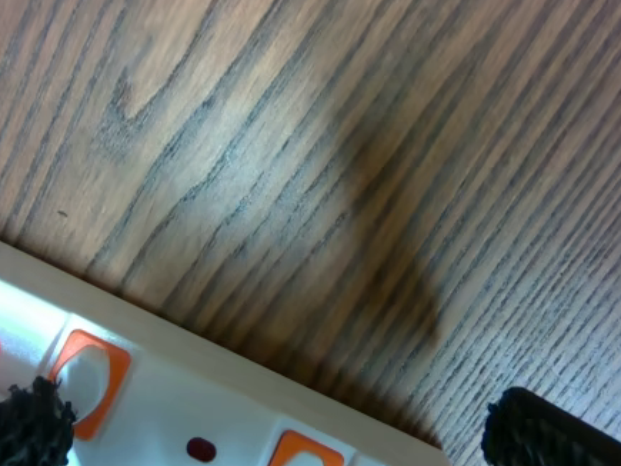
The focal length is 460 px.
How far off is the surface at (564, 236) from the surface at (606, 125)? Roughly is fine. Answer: About 3 cm
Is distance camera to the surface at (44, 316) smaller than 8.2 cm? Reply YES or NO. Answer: NO
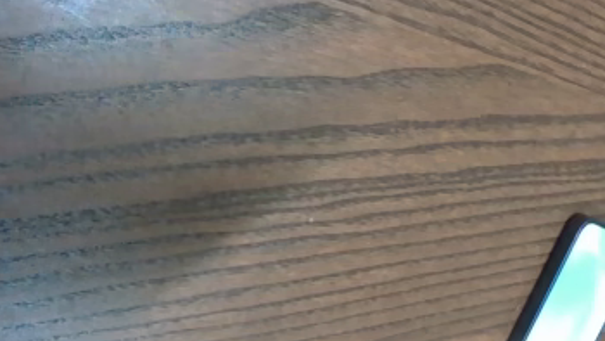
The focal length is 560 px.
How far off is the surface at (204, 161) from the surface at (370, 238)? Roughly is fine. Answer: About 7 cm
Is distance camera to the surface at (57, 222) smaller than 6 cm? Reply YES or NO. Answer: NO
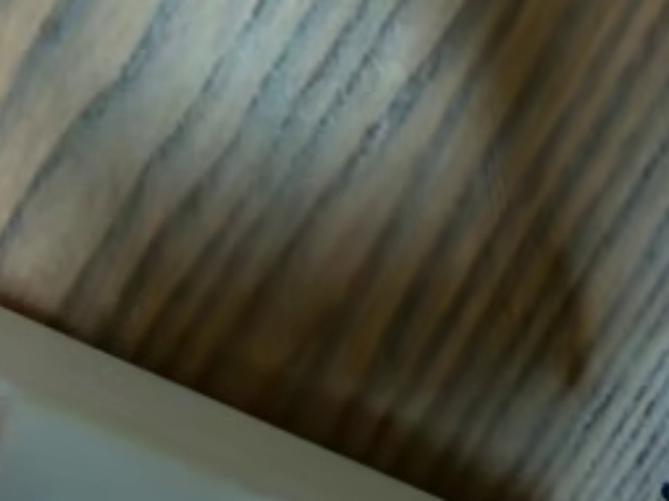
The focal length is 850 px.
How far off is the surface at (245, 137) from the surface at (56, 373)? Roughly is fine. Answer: About 4 cm
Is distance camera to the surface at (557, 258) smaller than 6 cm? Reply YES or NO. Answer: NO
